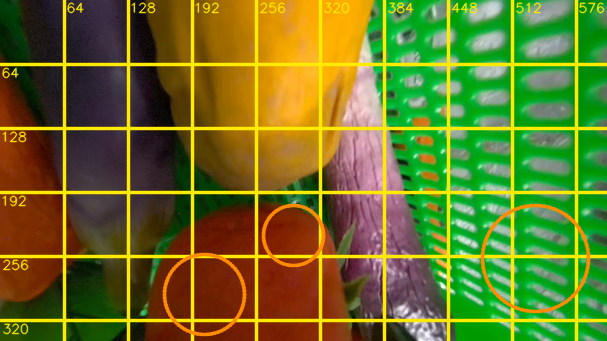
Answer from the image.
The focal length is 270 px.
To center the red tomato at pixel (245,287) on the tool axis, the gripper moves 0 cm to the left and 4 cm up.
